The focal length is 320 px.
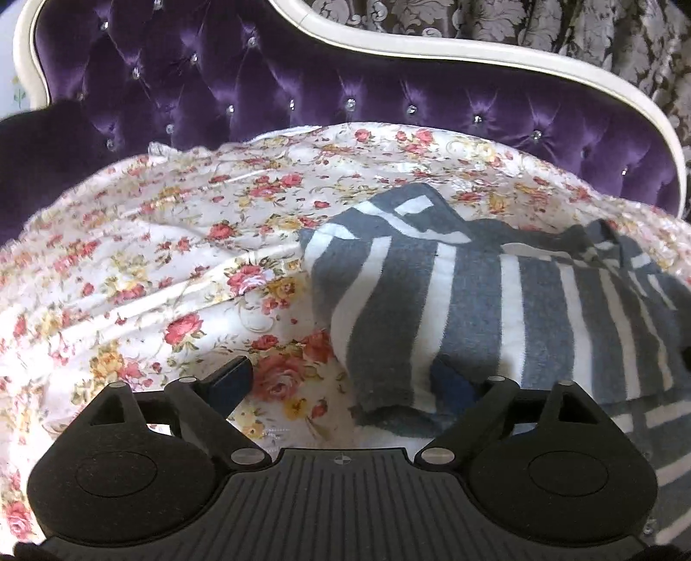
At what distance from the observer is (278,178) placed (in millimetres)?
320

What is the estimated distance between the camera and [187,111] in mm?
421

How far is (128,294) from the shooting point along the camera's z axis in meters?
0.195

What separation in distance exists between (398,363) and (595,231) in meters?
0.294

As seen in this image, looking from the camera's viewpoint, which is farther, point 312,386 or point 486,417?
point 312,386

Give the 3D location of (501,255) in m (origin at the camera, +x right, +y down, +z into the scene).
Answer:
(0.101, -0.021, 0.186)

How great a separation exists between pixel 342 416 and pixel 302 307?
7.2 centimetres

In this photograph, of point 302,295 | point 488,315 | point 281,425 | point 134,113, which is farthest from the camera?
point 134,113

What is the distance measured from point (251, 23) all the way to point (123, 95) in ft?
0.769

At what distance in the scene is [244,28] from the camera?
0.361 metres

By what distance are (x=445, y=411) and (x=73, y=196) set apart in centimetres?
50.4

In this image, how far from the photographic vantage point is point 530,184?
13.65 inches

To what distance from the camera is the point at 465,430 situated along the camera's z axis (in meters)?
0.069

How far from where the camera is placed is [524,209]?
0.929 ft

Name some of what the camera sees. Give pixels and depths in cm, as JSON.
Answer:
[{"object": "floral sheet", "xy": [172, 267], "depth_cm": 21.5}]

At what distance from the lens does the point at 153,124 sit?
41.4 cm

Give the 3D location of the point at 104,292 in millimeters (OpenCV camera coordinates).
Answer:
(-180, 3, 196)

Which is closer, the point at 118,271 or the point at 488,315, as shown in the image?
the point at 488,315
